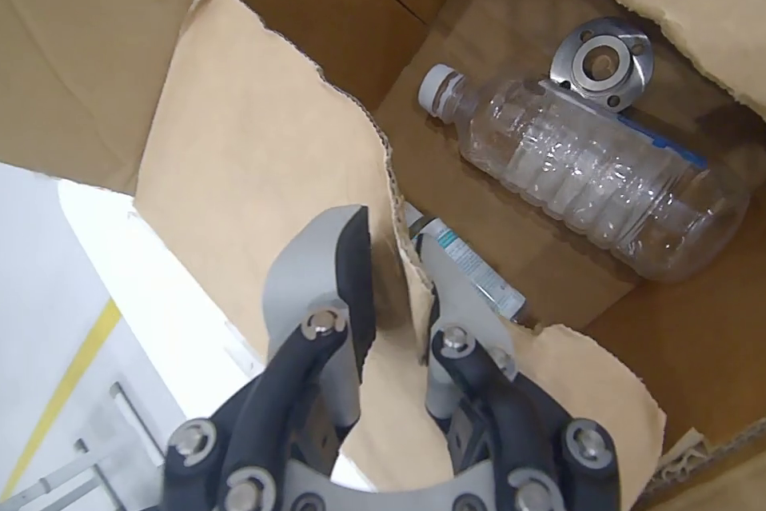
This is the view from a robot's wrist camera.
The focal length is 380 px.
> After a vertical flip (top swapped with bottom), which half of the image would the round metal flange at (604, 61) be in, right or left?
right
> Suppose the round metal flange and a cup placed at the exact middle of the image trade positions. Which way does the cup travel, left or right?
right
